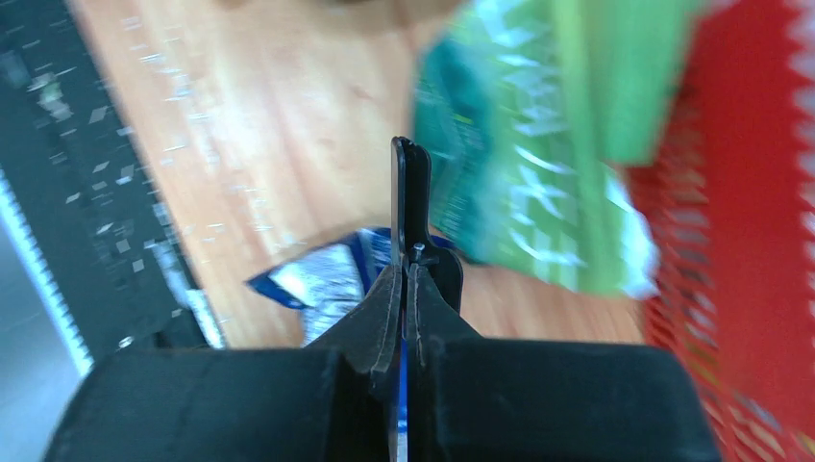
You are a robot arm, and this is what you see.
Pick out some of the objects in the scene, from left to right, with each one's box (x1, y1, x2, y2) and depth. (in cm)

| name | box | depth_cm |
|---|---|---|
| blue and white packet | [248, 227, 407, 461] | 30.4 |
| green plastic bag | [414, 0, 699, 295] | 22.2 |
| red plastic basket | [630, 0, 815, 461] | 26.1 |

